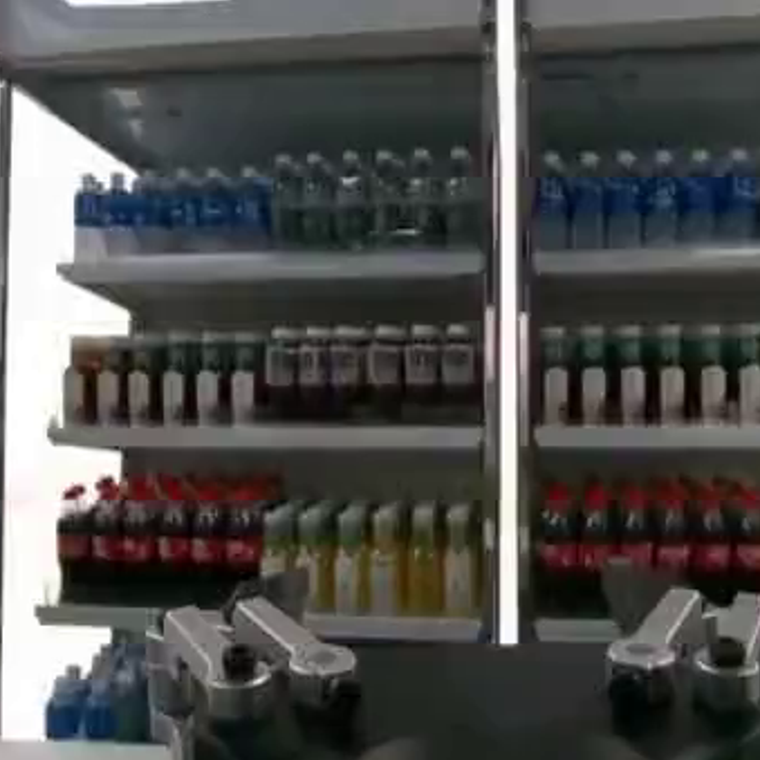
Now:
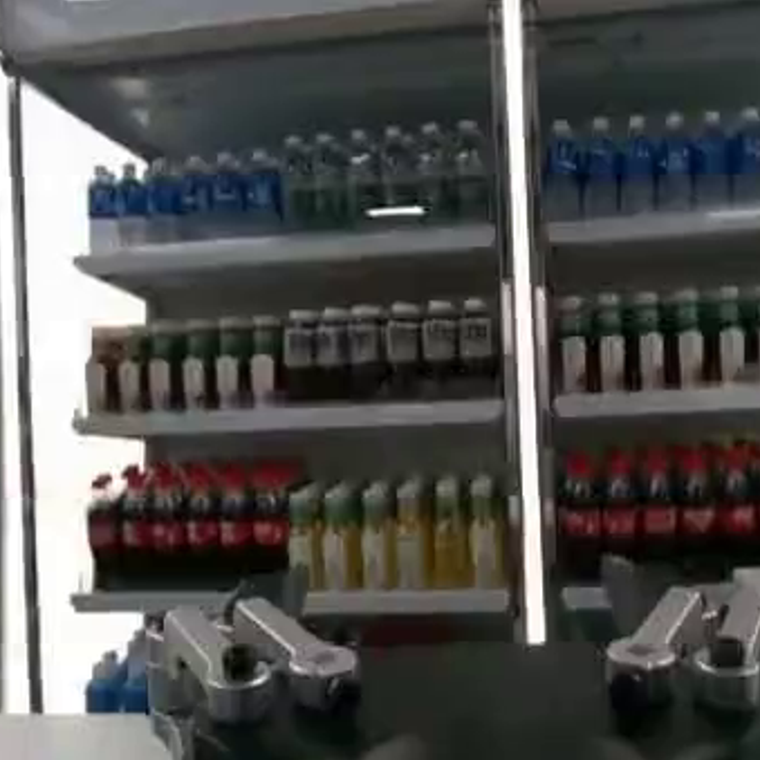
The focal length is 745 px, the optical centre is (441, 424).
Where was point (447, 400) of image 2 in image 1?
[427, 425]
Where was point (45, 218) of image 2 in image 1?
[33, 222]
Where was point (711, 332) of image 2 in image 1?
[693, 369]
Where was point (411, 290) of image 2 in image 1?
[395, 313]
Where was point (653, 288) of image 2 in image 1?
[637, 322]
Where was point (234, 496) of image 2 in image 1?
[208, 513]
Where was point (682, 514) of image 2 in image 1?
[658, 550]
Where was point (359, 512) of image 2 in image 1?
[334, 534]
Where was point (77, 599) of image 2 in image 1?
[42, 610]
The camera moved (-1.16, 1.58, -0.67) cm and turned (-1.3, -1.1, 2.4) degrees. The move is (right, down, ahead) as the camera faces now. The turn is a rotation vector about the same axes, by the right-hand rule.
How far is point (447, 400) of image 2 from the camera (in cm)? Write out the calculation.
In image 1: (427, 425)
Lens distortion: small
Without the rotation = (427, 425) rotated by (1.3, 1.1, -2.4) degrees = (441, 408)
Parallax in y = 408 − 400 = 8 px, too small to triangulate
Depth by eye ≈ 149.3 cm
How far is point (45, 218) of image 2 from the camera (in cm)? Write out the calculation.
In image 1: (33, 222)
Lens distortion: small
Without the rotation = (33, 222) rotated by (1.3, 1.1, -2.4) degrees = (41, 223)
Parallax in y = 223 − 218 = 5 px, too small to triangulate
Depth by eye ≈ 219.9 cm
